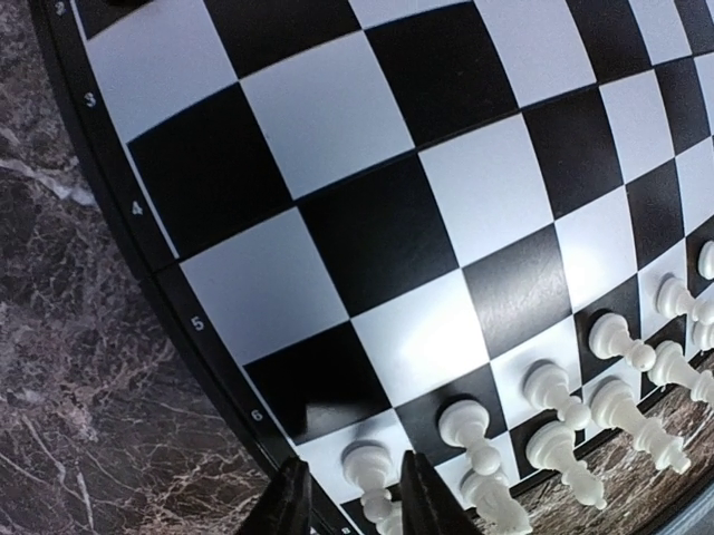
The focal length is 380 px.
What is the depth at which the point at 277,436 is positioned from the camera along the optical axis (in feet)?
0.343

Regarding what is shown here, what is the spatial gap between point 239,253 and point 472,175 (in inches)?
2.39

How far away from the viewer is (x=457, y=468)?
116 millimetres

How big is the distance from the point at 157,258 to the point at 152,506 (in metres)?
0.118

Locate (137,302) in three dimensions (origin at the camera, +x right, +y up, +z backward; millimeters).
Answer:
(-65, -10, -106)

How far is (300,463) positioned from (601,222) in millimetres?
110

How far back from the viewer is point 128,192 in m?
0.083

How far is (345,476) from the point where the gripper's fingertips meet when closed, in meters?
0.020

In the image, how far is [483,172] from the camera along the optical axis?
9.1cm

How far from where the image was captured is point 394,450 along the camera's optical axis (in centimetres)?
11.0

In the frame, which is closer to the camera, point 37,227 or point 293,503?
point 293,503

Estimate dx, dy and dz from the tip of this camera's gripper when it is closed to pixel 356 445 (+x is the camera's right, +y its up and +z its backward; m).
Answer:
(0.000, 0.000, -0.016)

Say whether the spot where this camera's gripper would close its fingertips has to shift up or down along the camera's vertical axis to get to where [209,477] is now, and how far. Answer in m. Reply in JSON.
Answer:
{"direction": "down", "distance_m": 0.026}

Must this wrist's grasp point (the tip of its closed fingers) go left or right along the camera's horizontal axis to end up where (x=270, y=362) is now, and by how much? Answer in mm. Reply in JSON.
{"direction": "left", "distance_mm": 23}

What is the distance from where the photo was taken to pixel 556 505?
158mm

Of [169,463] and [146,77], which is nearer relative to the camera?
[146,77]

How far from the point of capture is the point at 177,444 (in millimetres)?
120

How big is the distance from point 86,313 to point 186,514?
9.5 cm

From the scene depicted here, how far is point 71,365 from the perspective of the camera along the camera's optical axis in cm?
10.8

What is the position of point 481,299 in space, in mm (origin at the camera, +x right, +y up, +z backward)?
(36, -8, -100)

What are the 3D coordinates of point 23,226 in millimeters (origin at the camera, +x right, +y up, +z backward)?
(-106, 14, -94)

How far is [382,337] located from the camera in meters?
0.099

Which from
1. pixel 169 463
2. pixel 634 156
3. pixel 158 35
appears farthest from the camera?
pixel 169 463

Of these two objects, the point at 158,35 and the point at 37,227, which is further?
the point at 37,227

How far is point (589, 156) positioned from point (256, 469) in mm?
154

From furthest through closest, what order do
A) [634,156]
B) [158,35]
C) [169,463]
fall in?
[169,463] → [634,156] → [158,35]

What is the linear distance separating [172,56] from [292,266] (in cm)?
6.0
